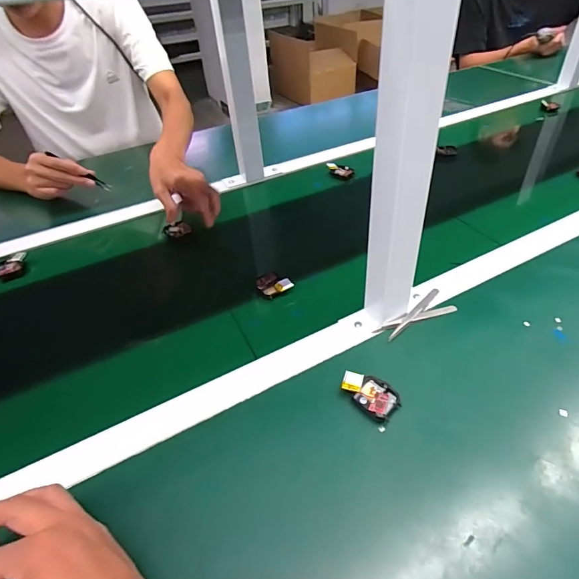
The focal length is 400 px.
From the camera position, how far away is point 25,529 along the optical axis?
296mm

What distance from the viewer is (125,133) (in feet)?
3.059

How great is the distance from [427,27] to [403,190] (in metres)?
0.133

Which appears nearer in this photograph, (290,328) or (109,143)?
(290,328)

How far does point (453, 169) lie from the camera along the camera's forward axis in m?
1.652

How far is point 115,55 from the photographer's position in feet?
2.716

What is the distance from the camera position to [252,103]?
67.2 centimetres

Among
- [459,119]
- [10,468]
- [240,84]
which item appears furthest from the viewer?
[459,119]

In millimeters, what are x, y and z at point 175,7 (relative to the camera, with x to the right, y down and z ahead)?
(-473, -1171, 1569)

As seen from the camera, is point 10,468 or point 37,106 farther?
point 37,106

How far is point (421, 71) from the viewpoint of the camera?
286mm

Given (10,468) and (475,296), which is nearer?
(10,468)

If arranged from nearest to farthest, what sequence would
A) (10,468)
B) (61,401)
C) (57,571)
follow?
(57,571) → (10,468) → (61,401)

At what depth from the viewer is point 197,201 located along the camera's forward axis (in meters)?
0.642

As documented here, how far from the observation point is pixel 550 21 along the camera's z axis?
4.363 feet

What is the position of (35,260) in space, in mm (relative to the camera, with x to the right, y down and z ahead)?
(-410, -49, 657)

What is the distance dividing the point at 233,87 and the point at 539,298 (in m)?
0.561

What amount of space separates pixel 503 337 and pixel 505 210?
303 millimetres

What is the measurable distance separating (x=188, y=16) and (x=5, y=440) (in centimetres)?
182.1

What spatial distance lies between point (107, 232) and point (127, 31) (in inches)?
16.17

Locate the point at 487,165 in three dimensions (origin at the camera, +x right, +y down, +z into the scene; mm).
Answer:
(871, -547, 1659)

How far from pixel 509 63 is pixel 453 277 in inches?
47.29

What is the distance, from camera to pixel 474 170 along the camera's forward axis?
5.501 ft
